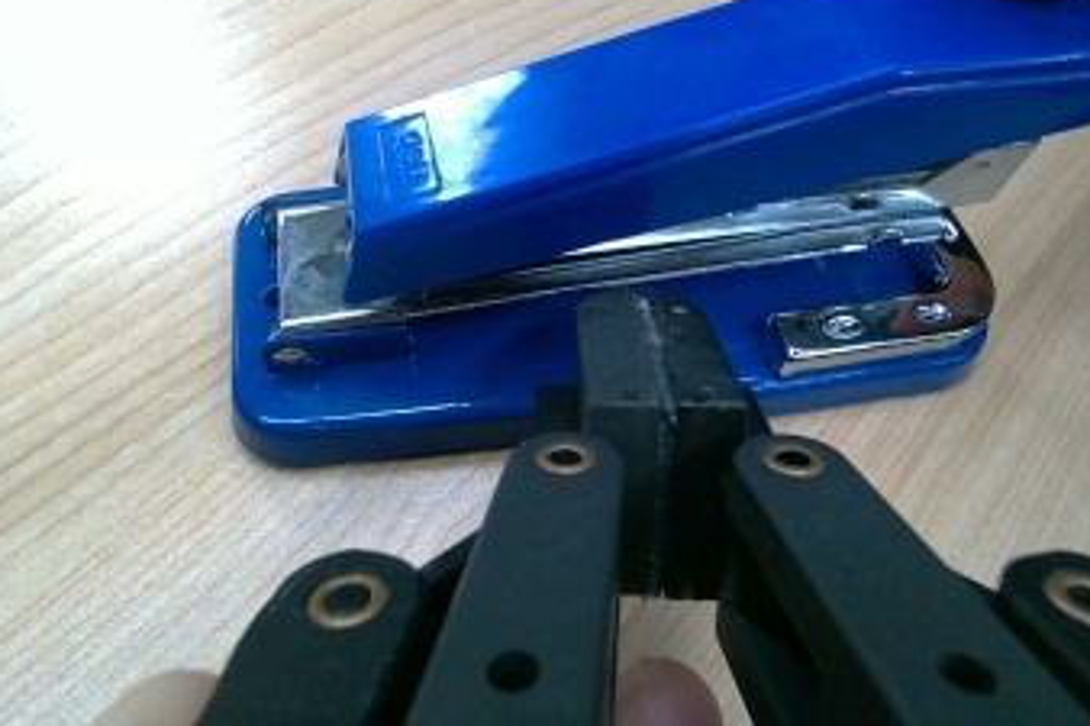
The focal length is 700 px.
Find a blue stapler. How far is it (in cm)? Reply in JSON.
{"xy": [733, 159], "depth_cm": 9.0}
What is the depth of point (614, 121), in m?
0.091
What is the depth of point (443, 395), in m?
0.107
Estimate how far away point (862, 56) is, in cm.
8.8
